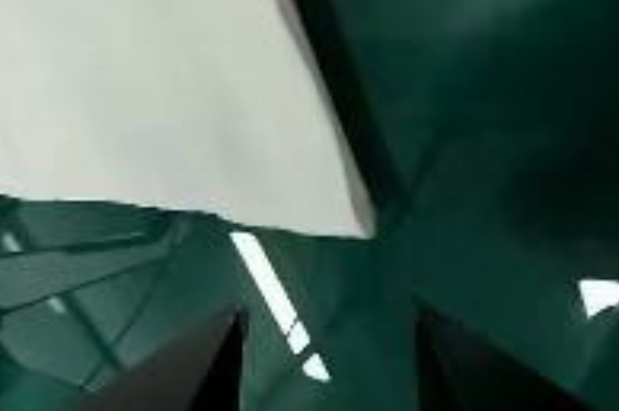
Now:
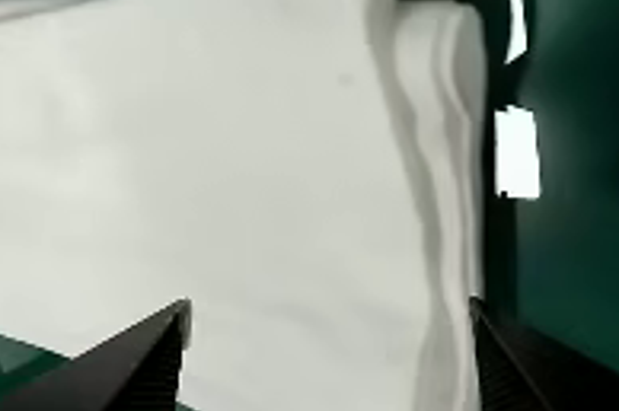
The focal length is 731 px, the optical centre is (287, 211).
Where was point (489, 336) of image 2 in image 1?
on the gripper
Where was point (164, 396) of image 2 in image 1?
on the gripper
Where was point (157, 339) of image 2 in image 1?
on the gripper
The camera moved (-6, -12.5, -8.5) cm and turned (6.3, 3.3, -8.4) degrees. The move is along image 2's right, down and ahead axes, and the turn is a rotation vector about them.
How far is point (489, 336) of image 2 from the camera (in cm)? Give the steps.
In image 1: it moves with the camera, so can't triangulate
Estimated depth ≈ 15.9 cm
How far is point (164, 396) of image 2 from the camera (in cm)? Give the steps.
In image 1: it moves with the camera, so can't triangulate
Estimated depth ≈ 15.3 cm
